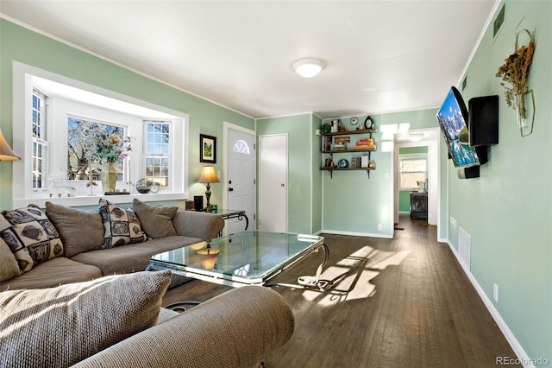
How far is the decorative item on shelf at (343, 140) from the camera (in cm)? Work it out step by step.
Edge pixels: (334, 139), (350, 139)
Actual span ≈ 32.4 cm
Apparent span = 350 - 334 = 16 px
Focal length ≈ 270 px
Depth = focal length * actual span / apparent span = 270 * 32.4 / 16 = 546.8 cm
